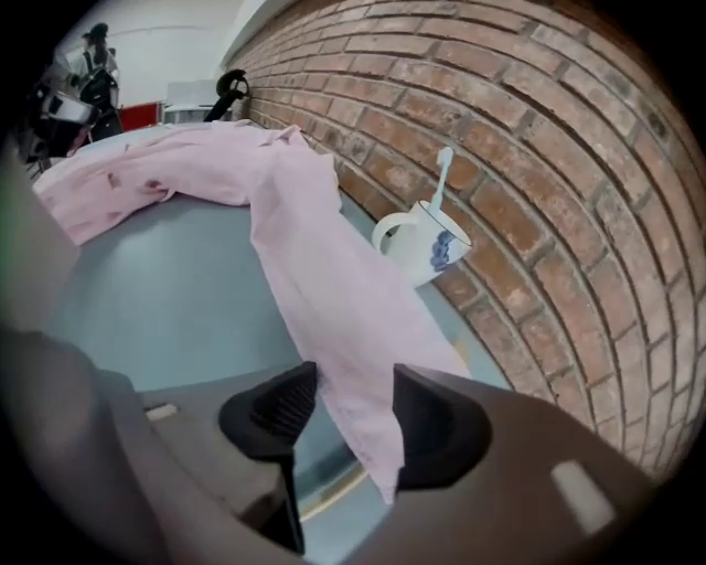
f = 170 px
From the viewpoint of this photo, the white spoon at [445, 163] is 16.5 centimeters away.
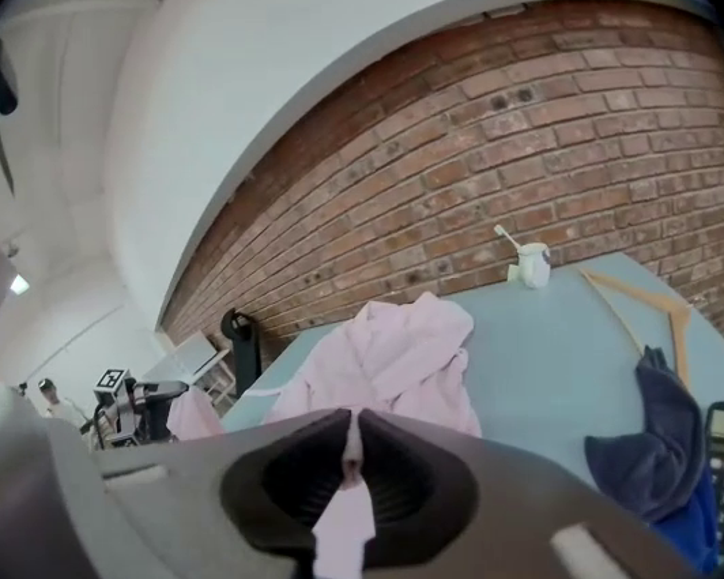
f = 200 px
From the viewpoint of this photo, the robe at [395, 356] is 43.9 centimeters away.
